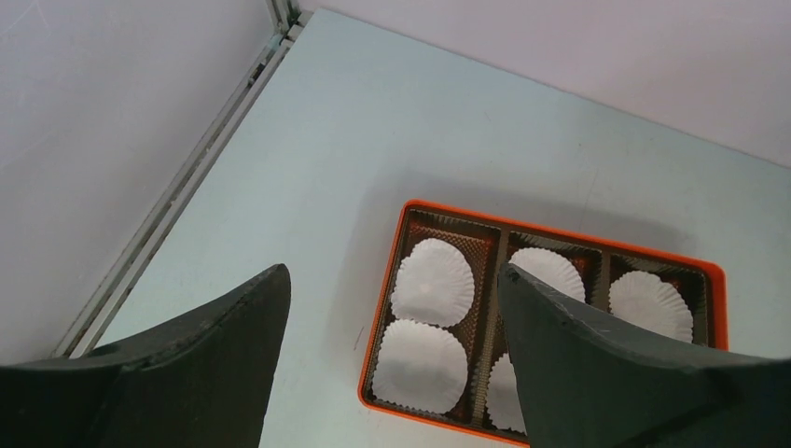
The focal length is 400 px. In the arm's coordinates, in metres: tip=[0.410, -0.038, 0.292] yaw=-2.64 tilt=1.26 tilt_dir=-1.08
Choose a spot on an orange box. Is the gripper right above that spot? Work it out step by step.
Orange box: at (487, 235)
Spot straight below the gripper: (389, 342)
Gap right in the picture: about 0.104 m
Gap up in the picture: about 0.109 m
Picture right, in the arm's axes = (cos(yaw), sin(yaw)) = (cos(-2.64), sin(-2.64)) = (-0.877, -0.481)
Picture up, in the arm's axes = (-sin(yaw), cos(yaw)) = (0.481, -0.877)
Move = gap right * picture right + gap up * picture up = 0.104 * (-0.877, -0.481) + 0.109 * (0.481, -0.877) = (-0.039, -0.146) m
Goal = tip + move = (0.410, -0.038) + (-0.039, -0.146) = (0.371, -0.184) m
Length of the move = sqrt((-0.039)^2 + (-0.146)^2) = 0.151 m
Lined up (within 0.02 m)? 0.151 >= 0.02, so no
